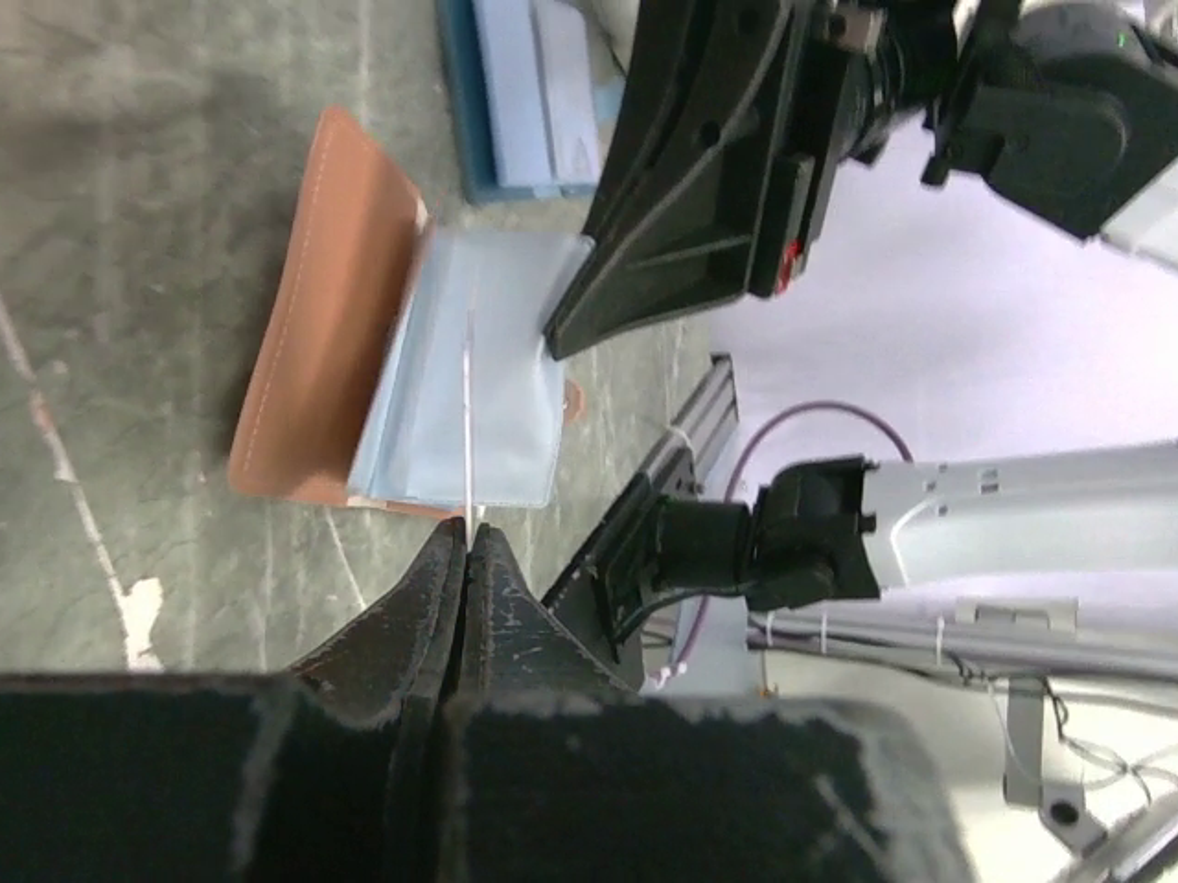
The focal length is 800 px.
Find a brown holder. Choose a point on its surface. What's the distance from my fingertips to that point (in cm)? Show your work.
Where the fingertips would meet: at (475, 539), depth ~ 14.9 cm
Brown holder: at (361, 219), depth ~ 22.5 cm
Ahead = object depth - fingertip depth = 22.5 - 14.9 = 7.6 cm
Right of the fingertips ~ -3.5 cm
Down from the fingertips ~ -8.2 cm
Total distance = sqrt(ahead**2 + right**2 + down**2) = sqrt(7.6**2 + (-3.5)**2 + (-8.2)**2) = 11.7 cm
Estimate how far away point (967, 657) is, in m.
0.77
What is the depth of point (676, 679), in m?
0.63
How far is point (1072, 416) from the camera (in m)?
0.67
